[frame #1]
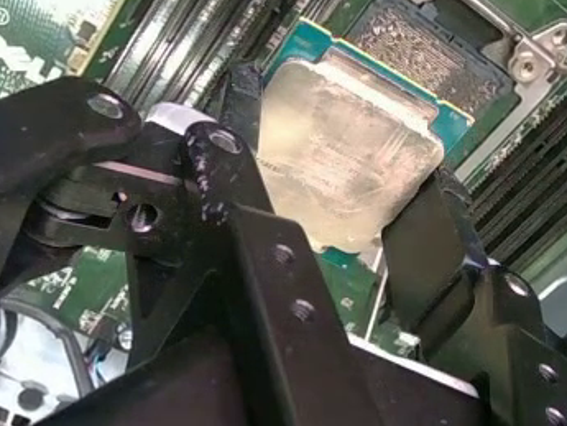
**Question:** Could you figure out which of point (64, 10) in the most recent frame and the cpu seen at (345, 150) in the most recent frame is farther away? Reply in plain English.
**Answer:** Point (64, 10) in the most recent frame is the farther one.

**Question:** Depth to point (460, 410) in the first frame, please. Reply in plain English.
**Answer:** I'd say 8.9 cm.

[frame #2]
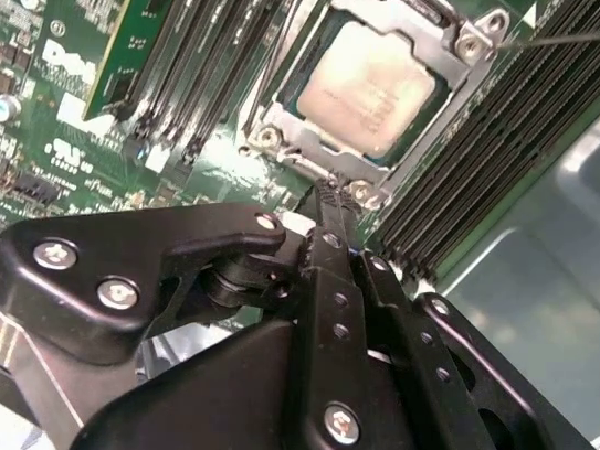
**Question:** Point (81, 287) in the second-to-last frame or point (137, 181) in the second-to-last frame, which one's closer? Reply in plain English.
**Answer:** point (137, 181) in the second-to-last frame

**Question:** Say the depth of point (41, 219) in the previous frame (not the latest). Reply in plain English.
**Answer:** 9.9 cm.

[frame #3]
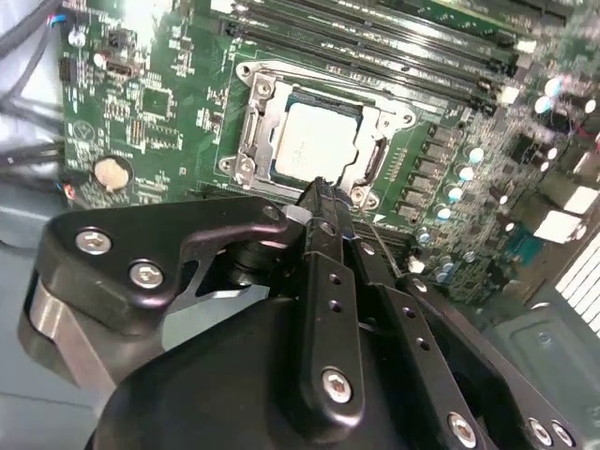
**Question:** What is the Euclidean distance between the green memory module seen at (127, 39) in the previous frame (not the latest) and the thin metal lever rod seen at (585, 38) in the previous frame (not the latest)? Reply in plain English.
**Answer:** It's about 16.5 cm.

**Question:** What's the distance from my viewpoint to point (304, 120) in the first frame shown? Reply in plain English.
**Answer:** 14.0 cm from the camera.

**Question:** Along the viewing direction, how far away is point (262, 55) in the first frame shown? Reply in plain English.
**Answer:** Roughly 19.0 cm from the viewpoint.

